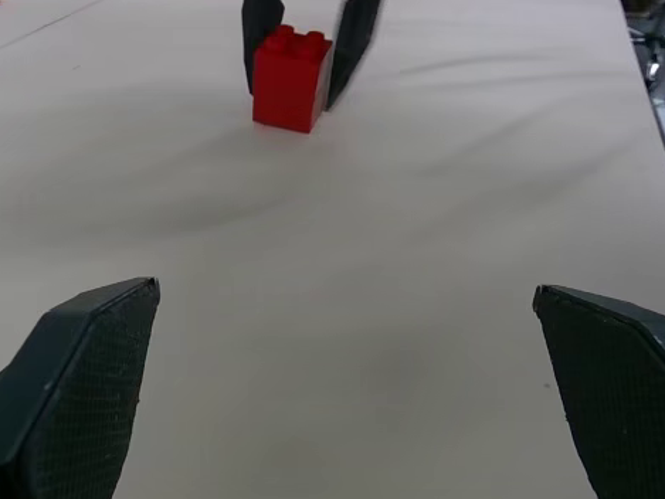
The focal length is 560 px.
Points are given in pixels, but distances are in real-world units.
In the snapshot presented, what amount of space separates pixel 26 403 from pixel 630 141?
1.102 ft

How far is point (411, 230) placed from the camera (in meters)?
0.235

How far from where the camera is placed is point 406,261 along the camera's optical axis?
0.218 meters

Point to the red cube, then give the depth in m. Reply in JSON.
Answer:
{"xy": [289, 77], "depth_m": 0.280}

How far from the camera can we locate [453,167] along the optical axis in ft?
0.912

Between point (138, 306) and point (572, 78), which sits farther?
point (572, 78)

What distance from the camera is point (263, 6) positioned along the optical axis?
0.294m

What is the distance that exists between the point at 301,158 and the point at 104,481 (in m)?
0.218

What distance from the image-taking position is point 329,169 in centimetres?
26.9

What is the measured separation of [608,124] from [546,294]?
0.275 m

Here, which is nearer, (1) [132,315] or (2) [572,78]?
(1) [132,315]

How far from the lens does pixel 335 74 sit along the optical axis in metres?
0.291

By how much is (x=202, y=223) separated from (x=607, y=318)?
0.580 feet

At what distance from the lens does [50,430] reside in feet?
0.194

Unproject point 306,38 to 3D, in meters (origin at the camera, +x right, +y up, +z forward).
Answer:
(-0.013, 0.106, 0.283)

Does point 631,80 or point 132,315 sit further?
point 631,80

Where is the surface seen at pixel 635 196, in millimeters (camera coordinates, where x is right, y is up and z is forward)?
(145, 25, 272)

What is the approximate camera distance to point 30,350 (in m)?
0.067
